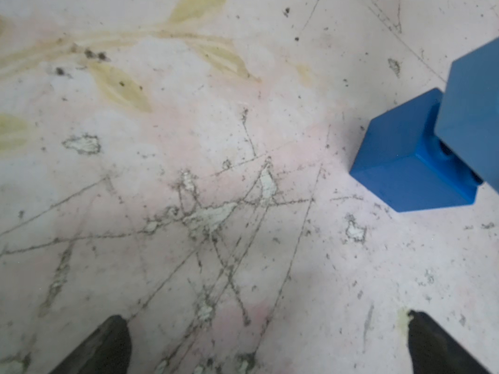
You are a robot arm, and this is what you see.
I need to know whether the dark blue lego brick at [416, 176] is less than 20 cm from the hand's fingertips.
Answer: Yes
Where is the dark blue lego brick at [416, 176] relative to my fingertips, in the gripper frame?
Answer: Right by 5.7 cm; up by 2.6 cm; forward by 4.2 cm
